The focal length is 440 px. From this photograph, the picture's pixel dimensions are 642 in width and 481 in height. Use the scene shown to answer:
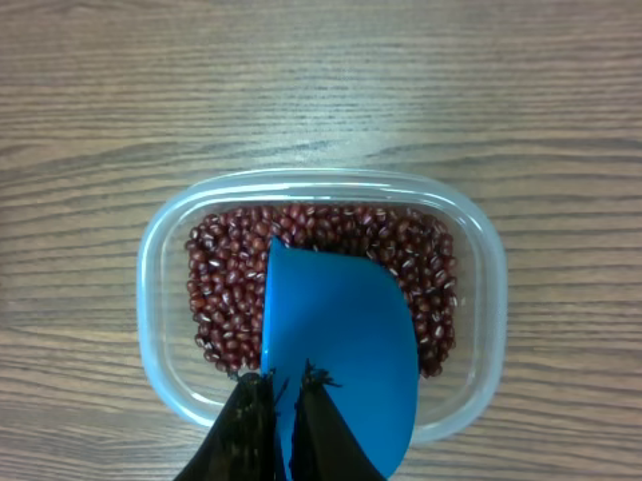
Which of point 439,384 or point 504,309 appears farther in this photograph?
point 439,384

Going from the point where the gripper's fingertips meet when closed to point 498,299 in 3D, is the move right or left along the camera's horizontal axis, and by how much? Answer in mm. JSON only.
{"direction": "right", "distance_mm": 80}

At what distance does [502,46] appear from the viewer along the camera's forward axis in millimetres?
243

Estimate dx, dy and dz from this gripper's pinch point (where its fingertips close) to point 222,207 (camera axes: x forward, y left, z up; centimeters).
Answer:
(11.4, 4.1, 5.0)

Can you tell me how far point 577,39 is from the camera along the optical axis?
24.1 cm

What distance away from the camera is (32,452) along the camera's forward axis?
281 millimetres

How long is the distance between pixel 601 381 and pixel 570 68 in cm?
17.7

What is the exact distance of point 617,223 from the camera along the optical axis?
0.250 meters

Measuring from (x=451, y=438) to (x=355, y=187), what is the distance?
17.6cm

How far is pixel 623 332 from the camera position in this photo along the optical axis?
0.255m

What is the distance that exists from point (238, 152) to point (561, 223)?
0.188 meters

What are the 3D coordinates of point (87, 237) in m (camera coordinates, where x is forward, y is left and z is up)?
(0.264, 0.148, 0.002)

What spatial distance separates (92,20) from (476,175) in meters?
0.245

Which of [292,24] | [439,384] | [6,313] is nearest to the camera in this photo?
[439,384]

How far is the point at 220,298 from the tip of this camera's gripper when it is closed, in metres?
0.138

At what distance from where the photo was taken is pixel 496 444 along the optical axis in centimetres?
26.5

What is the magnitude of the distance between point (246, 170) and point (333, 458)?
21.4 centimetres

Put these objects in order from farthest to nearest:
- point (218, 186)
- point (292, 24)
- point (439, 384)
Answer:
point (292, 24) > point (439, 384) > point (218, 186)

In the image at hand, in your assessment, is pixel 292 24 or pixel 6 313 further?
pixel 6 313

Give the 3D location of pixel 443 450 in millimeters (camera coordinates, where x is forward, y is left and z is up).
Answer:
(267, -73, -127)

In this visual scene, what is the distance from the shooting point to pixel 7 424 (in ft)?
0.919

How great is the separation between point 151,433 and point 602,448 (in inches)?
10.79

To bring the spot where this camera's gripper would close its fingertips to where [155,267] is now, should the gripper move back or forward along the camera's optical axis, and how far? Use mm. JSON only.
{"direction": "forward", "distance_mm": 99}

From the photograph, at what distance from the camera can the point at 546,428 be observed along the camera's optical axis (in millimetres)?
263

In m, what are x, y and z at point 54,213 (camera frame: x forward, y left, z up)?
(0.264, 0.170, 0.018)

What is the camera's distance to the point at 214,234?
0.219m

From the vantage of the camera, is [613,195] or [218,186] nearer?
[218,186]
